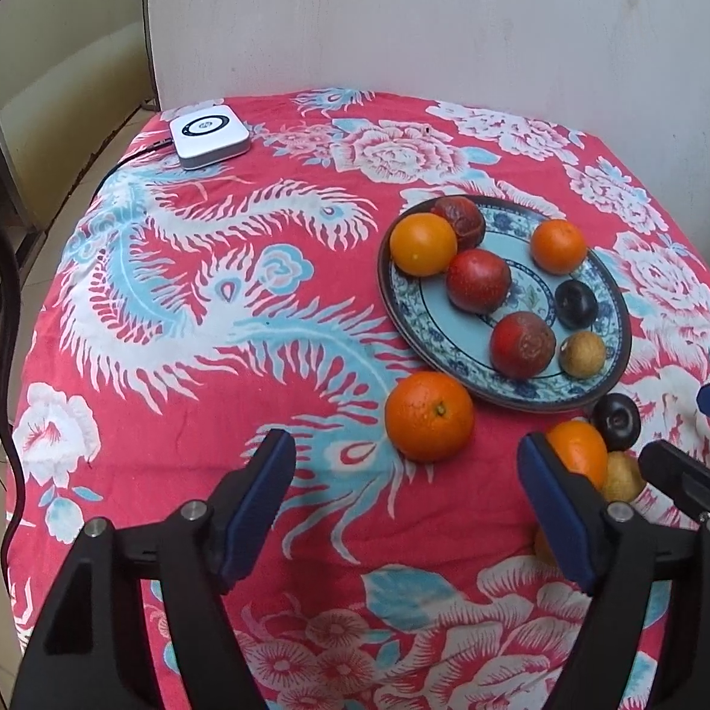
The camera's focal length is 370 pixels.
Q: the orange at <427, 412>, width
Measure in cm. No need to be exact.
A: 3cm
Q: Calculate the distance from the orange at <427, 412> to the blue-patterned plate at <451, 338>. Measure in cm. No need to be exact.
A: 6cm
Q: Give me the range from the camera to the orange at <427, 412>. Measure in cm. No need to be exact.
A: 13cm
